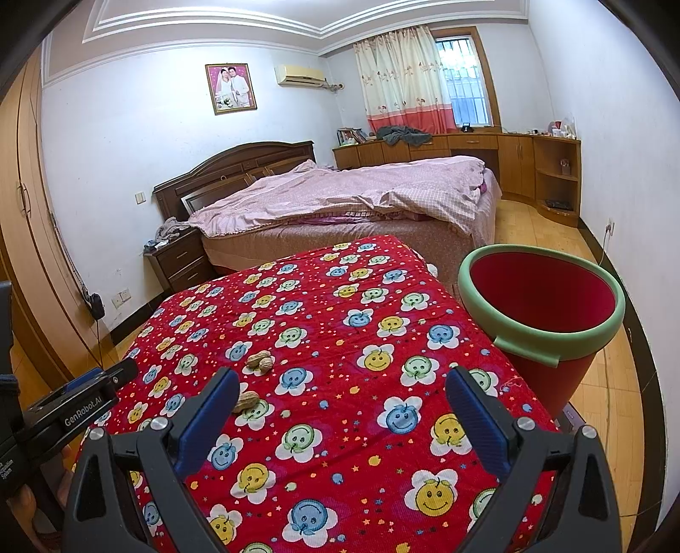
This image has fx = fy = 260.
**In this picture, how far from the camera is the point at (296, 128)?**
About 2.80 m

**which of the point at (391, 389) and the point at (145, 361) does the camera see from farther away**
The point at (145, 361)

**Between the point at (341, 405) and the point at (247, 266), which is nearer the lens?**
The point at (341, 405)

